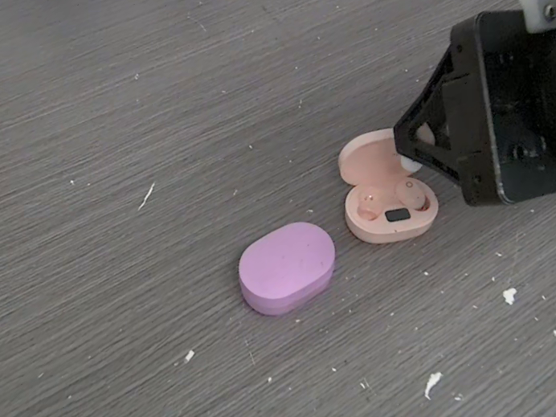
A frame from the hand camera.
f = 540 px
Question: At what distance from the camera does the surface at (418, 280) appear in inches? Return JSON.
Answer: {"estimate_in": 13.2}

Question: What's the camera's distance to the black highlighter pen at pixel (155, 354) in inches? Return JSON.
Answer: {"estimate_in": null}

Question: i need the depth for the surface at (55, 143)
Report lengths in inches. Return JSON.
Answer: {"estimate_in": 16.0}

